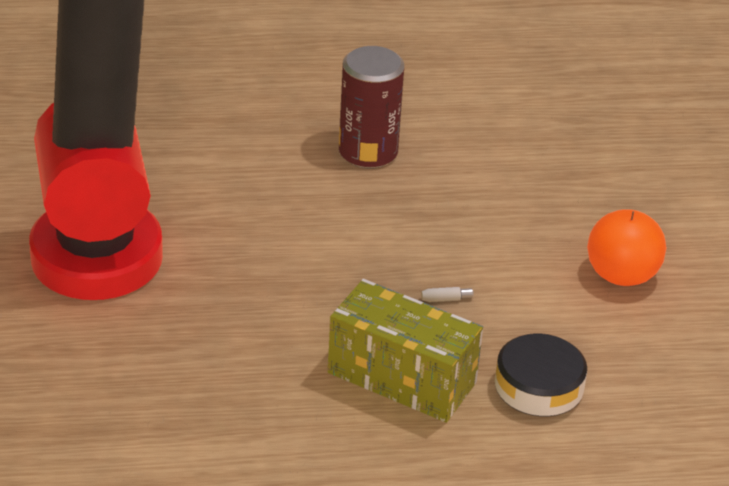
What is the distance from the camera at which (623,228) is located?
177.5 cm

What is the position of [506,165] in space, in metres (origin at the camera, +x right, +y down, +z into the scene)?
(0.157, -0.085, 1.964)

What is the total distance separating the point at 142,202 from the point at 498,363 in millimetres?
373

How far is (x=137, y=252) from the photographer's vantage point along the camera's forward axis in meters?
1.766

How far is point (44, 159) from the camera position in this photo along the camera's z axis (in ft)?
5.576

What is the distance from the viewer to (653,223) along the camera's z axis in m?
1.789

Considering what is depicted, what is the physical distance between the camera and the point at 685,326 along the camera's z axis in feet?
5.816

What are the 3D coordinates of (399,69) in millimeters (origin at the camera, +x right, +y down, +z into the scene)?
(37, -184, 1885)

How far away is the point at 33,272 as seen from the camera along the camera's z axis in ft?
5.866

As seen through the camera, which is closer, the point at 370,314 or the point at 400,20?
the point at 370,314

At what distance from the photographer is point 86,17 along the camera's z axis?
1.585m

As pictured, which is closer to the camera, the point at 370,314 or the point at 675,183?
the point at 370,314

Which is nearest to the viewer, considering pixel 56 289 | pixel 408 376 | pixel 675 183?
pixel 408 376

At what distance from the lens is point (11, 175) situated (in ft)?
6.260

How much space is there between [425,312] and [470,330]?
0.047 meters

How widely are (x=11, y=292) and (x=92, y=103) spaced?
23.8cm

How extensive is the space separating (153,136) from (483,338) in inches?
18.50

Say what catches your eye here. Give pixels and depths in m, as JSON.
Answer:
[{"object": "plug", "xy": [446, 294], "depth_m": 1.775}, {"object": "box", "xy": [404, 349], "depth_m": 1.625}]
